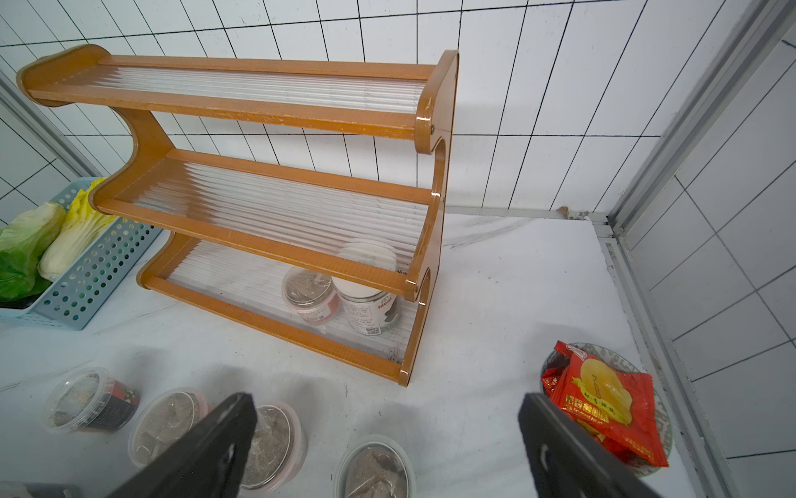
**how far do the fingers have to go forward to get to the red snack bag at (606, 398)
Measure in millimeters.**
129 mm in the pointing direction.

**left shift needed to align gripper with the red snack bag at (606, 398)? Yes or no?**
No

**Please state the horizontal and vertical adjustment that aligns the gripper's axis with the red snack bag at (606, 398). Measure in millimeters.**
It's 223 mm right and 165 mm down.

